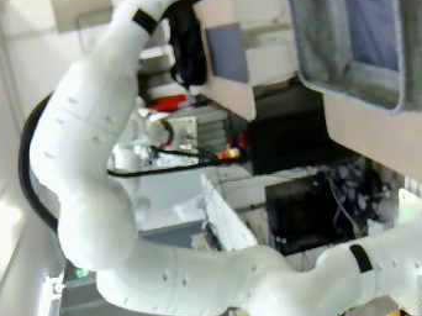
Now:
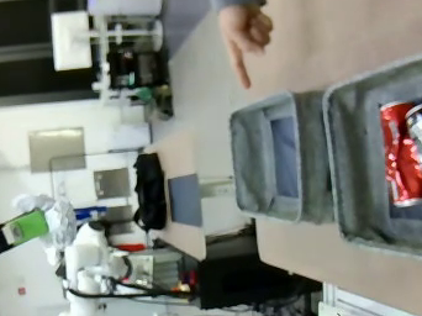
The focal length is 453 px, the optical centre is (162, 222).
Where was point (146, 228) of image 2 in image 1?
[185, 85]
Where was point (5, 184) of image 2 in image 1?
[33, 49]
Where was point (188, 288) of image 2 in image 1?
[237, 152]
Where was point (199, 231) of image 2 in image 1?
[246, 87]
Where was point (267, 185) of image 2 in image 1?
[337, 47]
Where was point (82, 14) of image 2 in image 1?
out of view
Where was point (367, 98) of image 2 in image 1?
out of view
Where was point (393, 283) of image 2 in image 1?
out of view
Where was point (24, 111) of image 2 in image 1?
out of view
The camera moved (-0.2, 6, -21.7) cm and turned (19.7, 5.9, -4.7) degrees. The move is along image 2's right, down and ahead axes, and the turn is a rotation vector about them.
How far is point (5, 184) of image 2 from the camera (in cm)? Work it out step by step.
Match in image 1: (33, 49)
Lens distortion: too large to triangulate
Depth by eye ~ 598.1 cm
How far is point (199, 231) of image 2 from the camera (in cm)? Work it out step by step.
Match in image 1: (246, 87)
Lens distortion: too large to triangulate
Depth by eye ~ 200.5 cm
